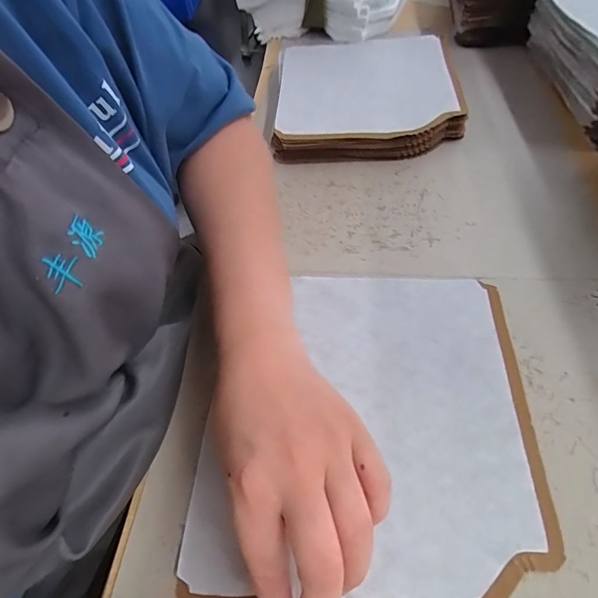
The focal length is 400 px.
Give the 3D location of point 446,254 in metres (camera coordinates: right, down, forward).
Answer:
(0.135, -0.040, 0.366)

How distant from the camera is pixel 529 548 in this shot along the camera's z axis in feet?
0.750

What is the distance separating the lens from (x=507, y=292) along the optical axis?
13.33 inches

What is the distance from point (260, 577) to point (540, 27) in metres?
0.685

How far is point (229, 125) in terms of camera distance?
11.58 inches

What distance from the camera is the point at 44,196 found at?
0.176 meters

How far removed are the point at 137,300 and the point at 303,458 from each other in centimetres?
11.5

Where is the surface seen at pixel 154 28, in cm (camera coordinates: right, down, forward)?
(-8.5, -16.0, 23.7)

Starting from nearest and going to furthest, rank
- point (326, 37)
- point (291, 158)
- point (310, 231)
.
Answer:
point (310, 231) < point (291, 158) < point (326, 37)

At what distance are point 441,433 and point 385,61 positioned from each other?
0.472 m

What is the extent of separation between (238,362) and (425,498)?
0.143 metres

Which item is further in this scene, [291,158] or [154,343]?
[291,158]

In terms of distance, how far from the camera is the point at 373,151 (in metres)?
0.452

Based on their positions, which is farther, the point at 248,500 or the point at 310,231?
the point at 310,231

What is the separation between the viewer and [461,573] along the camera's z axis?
22.4 cm

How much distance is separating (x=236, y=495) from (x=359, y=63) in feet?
1.798

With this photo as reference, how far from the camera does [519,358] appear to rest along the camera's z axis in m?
0.299

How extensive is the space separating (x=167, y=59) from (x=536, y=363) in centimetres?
32.5

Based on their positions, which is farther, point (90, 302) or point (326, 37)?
point (326, 37)

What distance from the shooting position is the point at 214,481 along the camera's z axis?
0.831ft

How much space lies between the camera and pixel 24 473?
170 millimetres

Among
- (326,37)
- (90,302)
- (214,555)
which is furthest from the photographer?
(326,37)

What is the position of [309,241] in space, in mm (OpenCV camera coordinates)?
(10, -56, 388)
